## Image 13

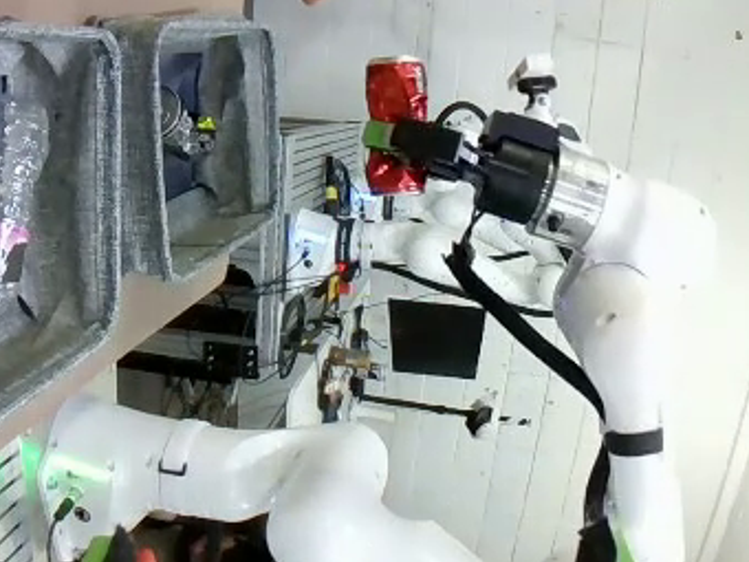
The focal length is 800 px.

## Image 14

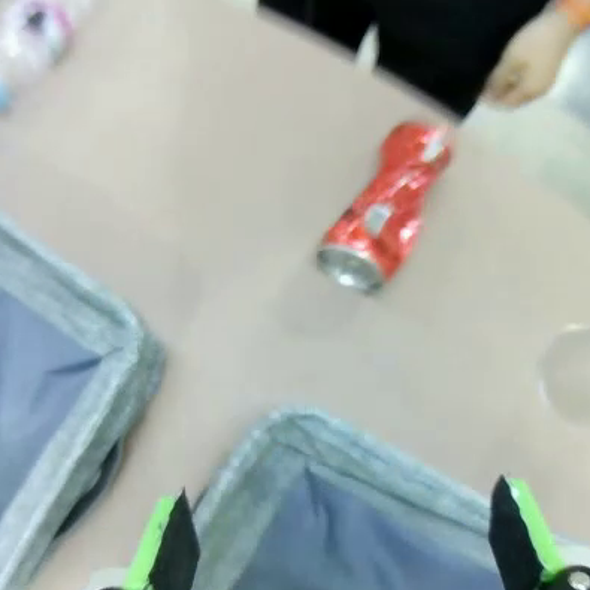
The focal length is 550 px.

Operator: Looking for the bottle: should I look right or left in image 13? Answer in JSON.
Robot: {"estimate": "left"}
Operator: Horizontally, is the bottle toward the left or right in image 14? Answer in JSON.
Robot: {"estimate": "left"}
